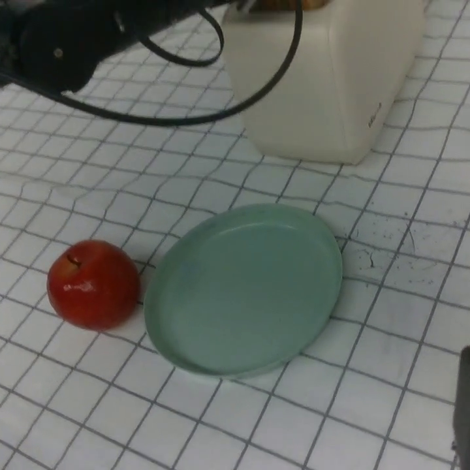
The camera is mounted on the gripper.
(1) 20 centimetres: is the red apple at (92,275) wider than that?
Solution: No
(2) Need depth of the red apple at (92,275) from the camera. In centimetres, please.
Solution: Close to 52.9 centimetres.
